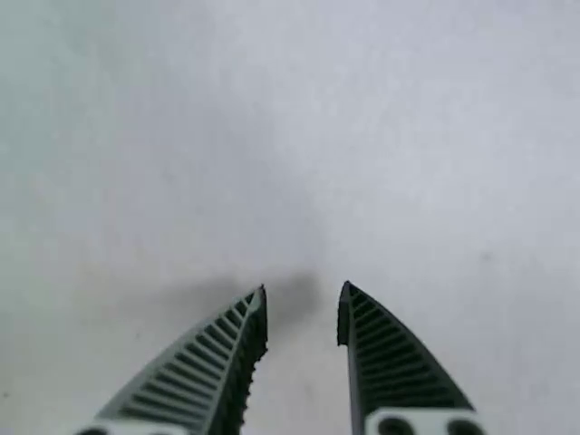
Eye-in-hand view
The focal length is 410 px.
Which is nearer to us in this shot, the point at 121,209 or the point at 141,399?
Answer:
The point at 141,399
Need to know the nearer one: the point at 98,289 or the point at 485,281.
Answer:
The point at 98,289
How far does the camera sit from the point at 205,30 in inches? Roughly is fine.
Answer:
5 inches
